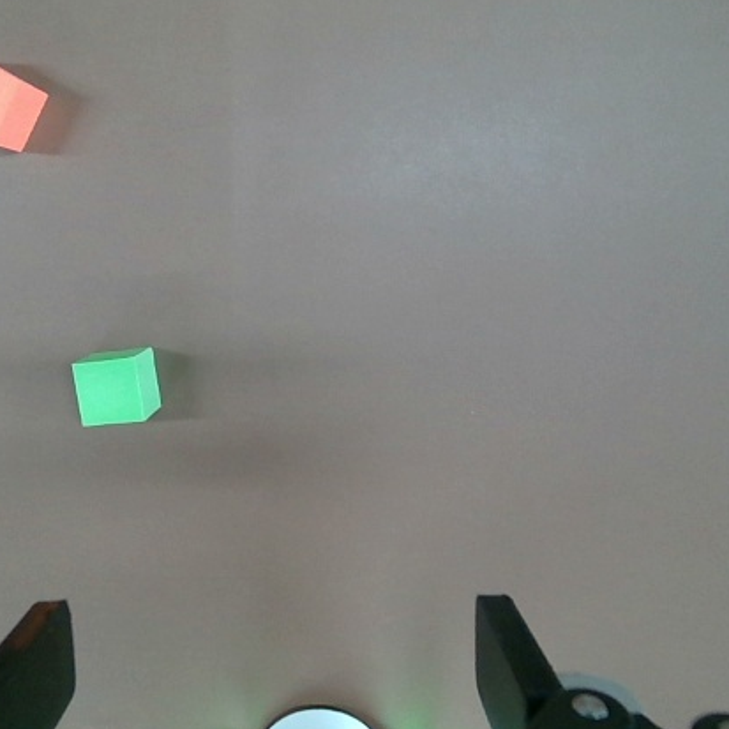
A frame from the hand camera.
Prompt: If the camera rolled a full turn around its lens axis, which side of the image would the green cube at column 117, row 383 be on, right or left?
Response: Left.

Prompt: To blur out the green cube at column 117, row 383 for privacy, which half of the image should I blur, right or left?
Response: Left.

